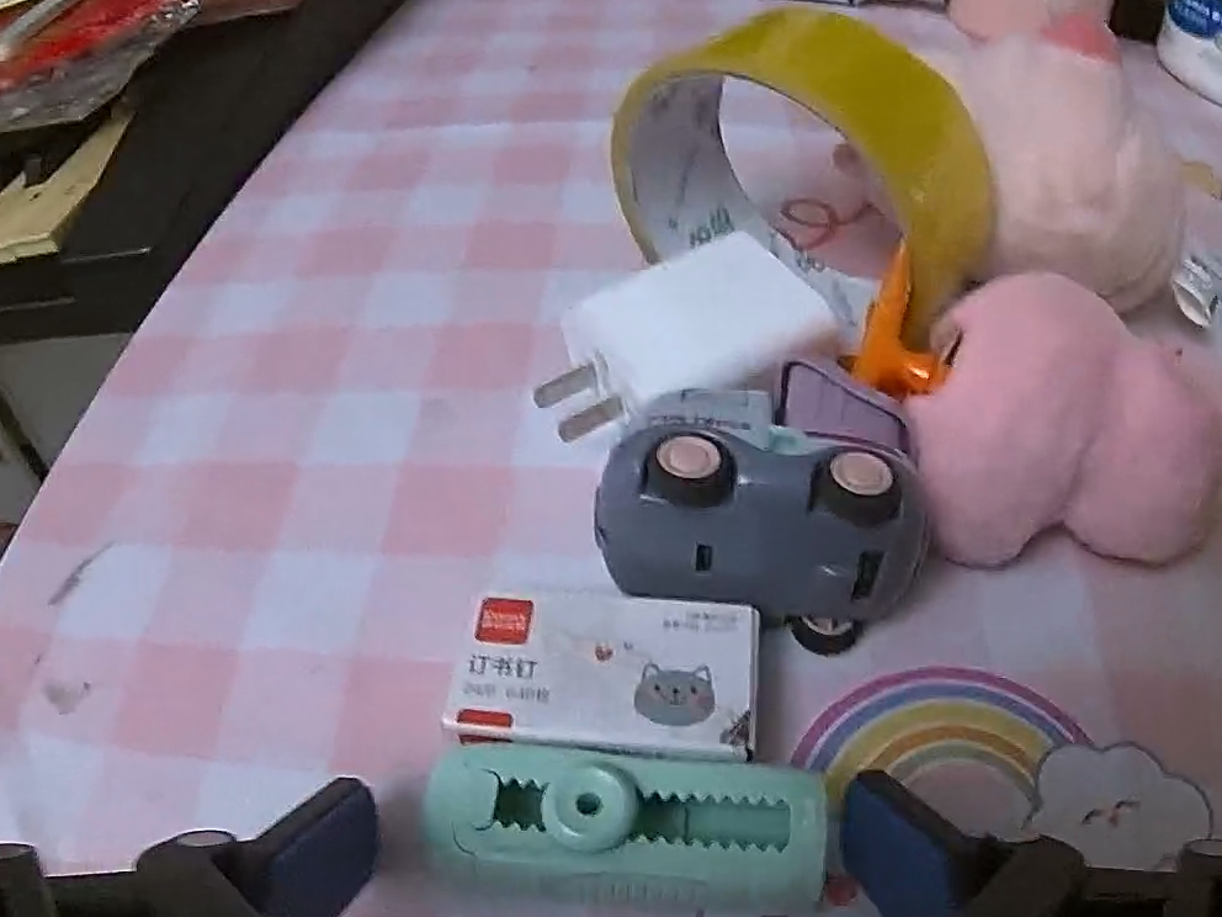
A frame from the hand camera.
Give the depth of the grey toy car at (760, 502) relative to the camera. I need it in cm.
About 15.4 cm.
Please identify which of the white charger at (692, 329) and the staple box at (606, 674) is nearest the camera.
The staple box is in front.
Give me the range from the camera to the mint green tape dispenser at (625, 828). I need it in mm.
142 mm.
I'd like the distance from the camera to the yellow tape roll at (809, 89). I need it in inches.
Maybe 6.7 in.
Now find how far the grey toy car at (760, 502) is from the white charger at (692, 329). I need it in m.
Just about 0.059 m.
